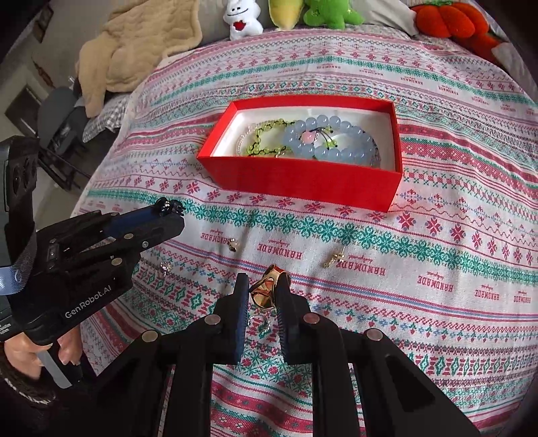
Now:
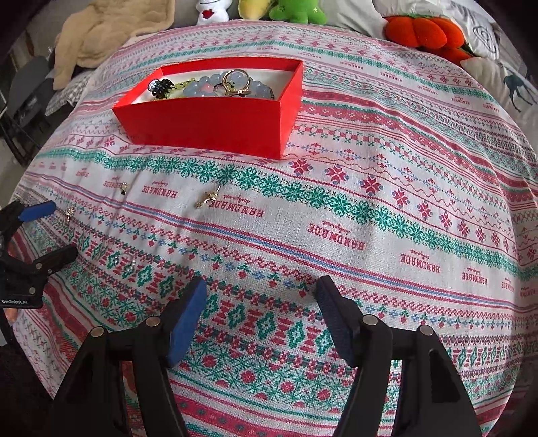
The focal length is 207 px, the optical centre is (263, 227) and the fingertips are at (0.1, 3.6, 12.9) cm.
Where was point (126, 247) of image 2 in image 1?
[255, 308]
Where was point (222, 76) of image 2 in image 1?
[316, 119]
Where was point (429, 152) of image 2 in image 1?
[494, 182]
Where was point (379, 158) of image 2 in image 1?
[461, 202]
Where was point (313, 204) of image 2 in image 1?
[419, 257]
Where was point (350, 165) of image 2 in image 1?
[441, 214]
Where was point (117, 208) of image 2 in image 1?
[231, 266]
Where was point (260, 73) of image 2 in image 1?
[352, 114]
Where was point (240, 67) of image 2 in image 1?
[328, 106]
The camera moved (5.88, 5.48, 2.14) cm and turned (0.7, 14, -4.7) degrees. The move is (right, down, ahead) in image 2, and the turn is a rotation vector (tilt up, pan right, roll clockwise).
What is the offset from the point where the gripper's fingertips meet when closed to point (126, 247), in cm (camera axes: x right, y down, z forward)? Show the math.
Match in image 1: (255, 308)
Lens distortion: too large to triangulate
Estimated depth ≈ 14.4 cm
Right of the camera ≈ -11.4 cm
Down from the camera ≈ 1.7 cm
Offset = (right, down, depth) − fingertips = (-11.4, 1.7, 14.4) − (0.1, 3.6, 12.9) = (-11.5, -1.9, 1.5) cm
Between the fingers? no
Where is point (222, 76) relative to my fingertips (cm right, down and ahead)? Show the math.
Match in image 1: (316, 119)
Lens distortion: too large to triangulate
Estimated depth ≈ 17.0 cm
Right of the camera ≈ -4.2 cm
Down from the camera ≈ -15.6 cm
Offset = (right, down, depth) − fingertips = (-4.2, -15.6, 17.0) − (0.1, 3.6, 12.9) = (-4.3, -19.2, 4.1) cm
Between the fingers? no
